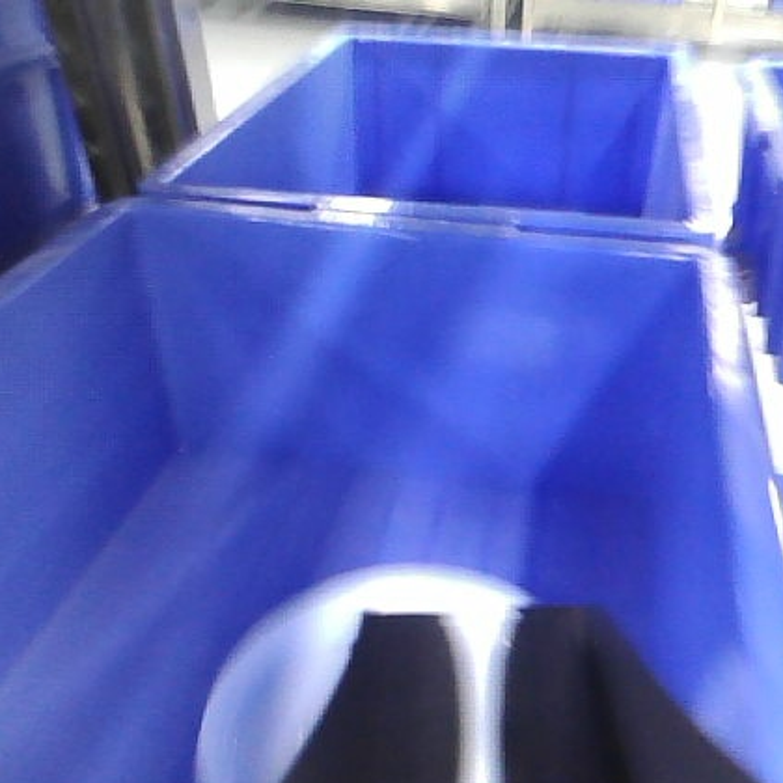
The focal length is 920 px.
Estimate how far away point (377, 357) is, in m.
0.563
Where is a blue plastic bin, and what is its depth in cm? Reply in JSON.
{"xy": [563, 138], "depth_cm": 95.0}
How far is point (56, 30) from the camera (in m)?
0.764
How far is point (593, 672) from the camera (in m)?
0.100
